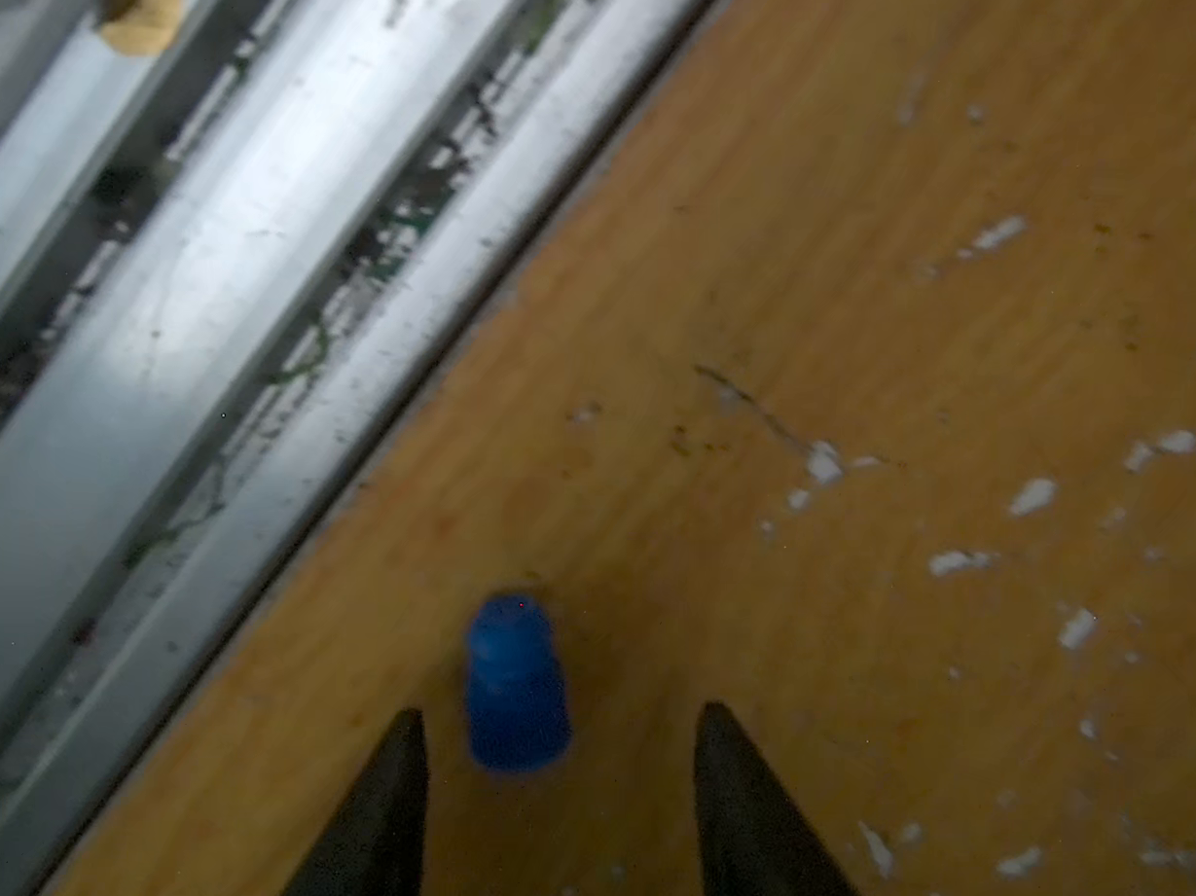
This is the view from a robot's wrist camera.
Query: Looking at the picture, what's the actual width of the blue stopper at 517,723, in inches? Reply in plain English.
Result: I'd say 0.6 inches.
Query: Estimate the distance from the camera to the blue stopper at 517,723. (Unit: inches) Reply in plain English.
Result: 4.1 inches.
